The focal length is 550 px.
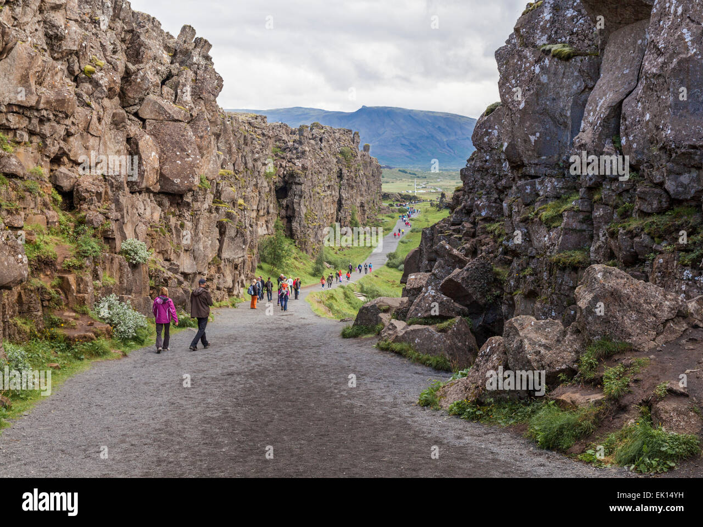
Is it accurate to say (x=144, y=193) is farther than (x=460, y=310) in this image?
Yes

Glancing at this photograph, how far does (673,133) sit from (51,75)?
24.3 metres

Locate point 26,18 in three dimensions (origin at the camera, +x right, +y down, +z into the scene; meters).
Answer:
(-13.76, -10.38, 23.30)

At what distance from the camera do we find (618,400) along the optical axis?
9972mm

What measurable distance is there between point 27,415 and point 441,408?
929cm

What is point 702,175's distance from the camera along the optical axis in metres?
13.0

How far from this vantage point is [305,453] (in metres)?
9.49

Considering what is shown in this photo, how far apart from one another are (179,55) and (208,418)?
32.5 meters

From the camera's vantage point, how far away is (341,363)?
1989 centimetres

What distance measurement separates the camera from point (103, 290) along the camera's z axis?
22979 millimetres

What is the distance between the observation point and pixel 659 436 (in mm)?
8488

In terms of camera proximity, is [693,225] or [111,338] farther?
[111,338]

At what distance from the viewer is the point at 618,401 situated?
32.7 ft

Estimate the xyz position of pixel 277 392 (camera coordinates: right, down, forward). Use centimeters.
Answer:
(-199, 348, 1479)

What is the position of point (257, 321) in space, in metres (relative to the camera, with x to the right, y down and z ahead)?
(-5.68, 3.47, 33.08)

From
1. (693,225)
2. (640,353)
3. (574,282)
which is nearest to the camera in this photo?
(640,353)

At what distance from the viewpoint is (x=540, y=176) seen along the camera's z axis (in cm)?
2098

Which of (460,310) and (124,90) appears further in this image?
(124,90)

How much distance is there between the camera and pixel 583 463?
890 cm

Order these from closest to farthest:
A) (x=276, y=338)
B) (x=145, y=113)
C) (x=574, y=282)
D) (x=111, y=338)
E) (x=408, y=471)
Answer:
(x=408, y=471) → (x=574, y=282) → (x=111, y=338) → (x=276, y=338) → (x=145, y=113)

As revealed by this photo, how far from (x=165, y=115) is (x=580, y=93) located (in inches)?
916

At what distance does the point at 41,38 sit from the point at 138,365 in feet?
52.5

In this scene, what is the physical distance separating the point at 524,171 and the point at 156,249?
843 inches
